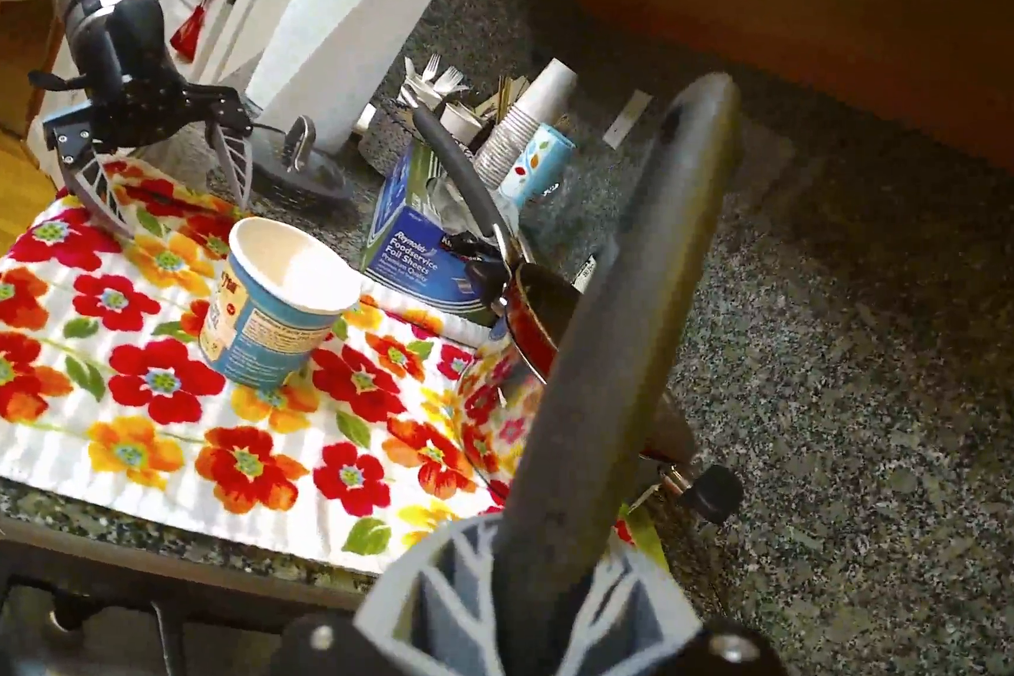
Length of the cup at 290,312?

113 millimeters

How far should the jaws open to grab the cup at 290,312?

76 millimeters

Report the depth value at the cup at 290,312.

338 millimeters

